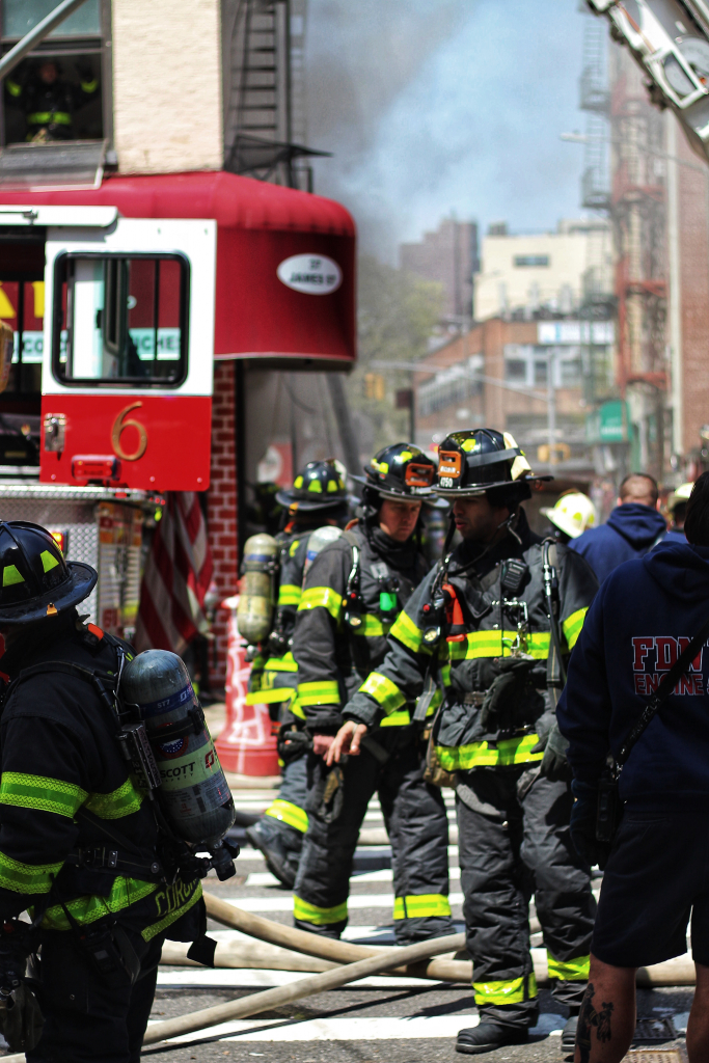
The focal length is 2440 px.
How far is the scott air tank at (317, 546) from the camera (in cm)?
1190.6
